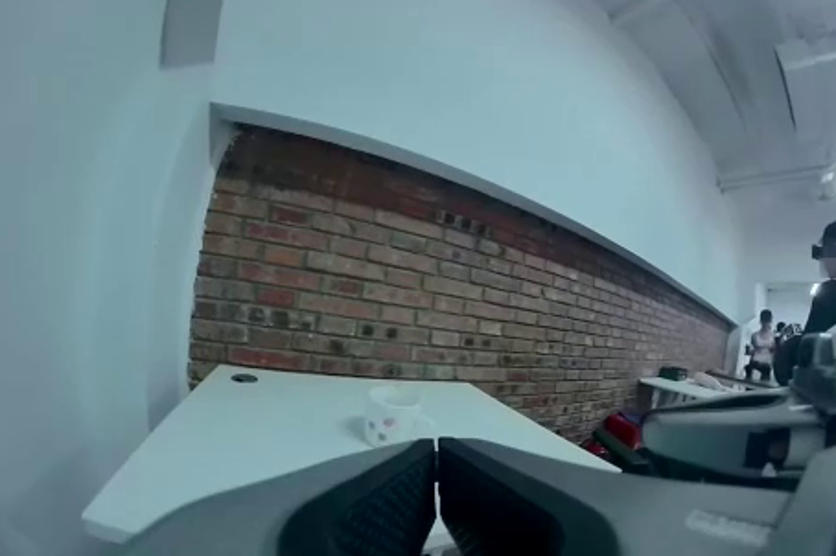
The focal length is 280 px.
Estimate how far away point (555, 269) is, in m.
1.133
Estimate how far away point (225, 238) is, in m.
0.658
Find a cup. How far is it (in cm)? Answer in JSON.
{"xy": [393, 420], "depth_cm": 44.2}
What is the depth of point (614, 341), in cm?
135.4
